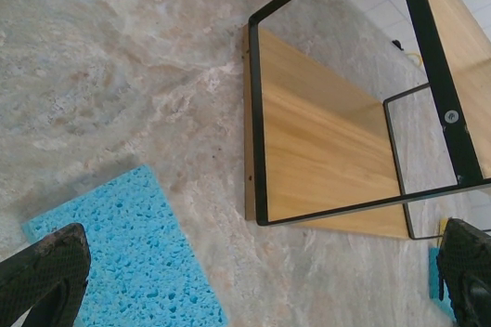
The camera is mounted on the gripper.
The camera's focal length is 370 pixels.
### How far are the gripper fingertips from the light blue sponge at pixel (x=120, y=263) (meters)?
approx. 0.142m

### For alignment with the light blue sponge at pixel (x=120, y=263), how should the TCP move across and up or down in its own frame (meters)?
left by 0.079m / down by 0.094m

